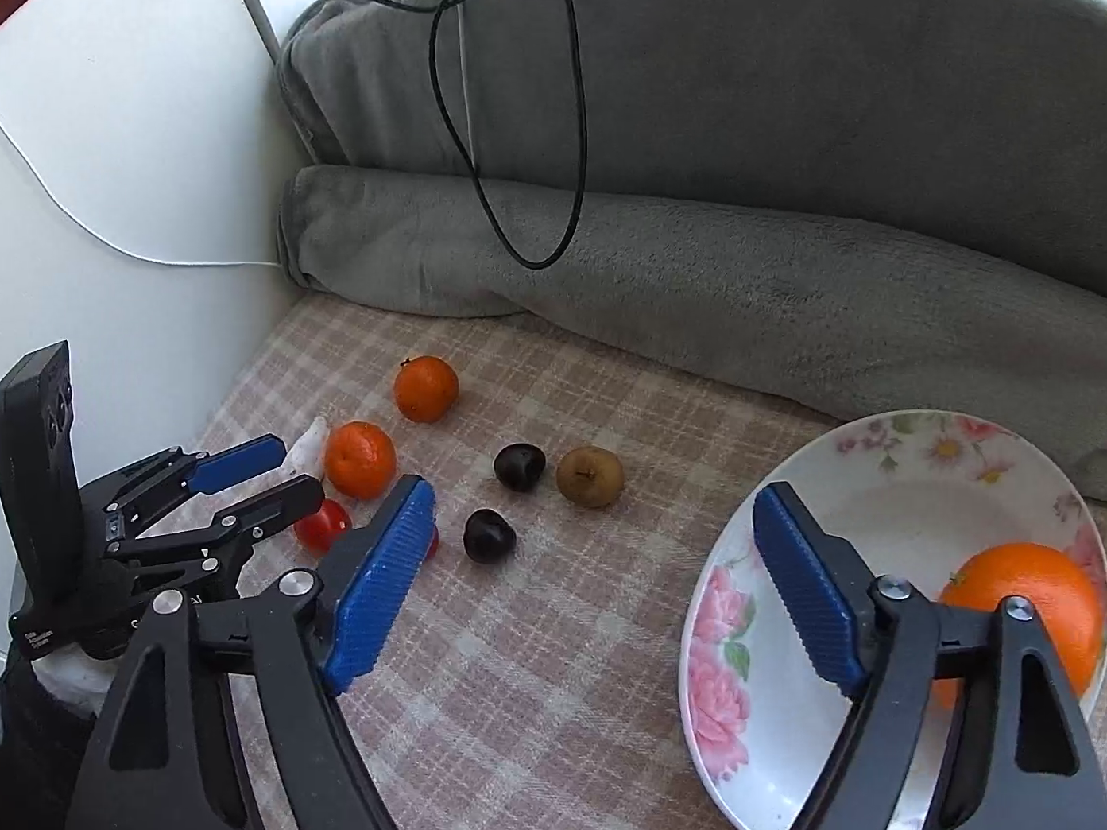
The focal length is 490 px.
Compare the true physical dimensions of the brown fruit near (x=589, y=472) and the orange near (x=359, y=462). Which is smaller? The brown fruit
To move the orange near (x=359, y=462) onto the spot where the tomato near (x=315, y=529) is, which way and how far in camera left/right, up/down and forward/back? Left by 2.2 cm / down by 3.4 cm / back by 1.6 cm
To bring the plate near (x=925, y=490) to the tomato near (x=315, y=529), should the robot move it toward the left or the right side of the image? Left
The brown fruit near (x=589, y=472): which way does the tomato near (x=315, y=529) have to move to get there, right or left? Right
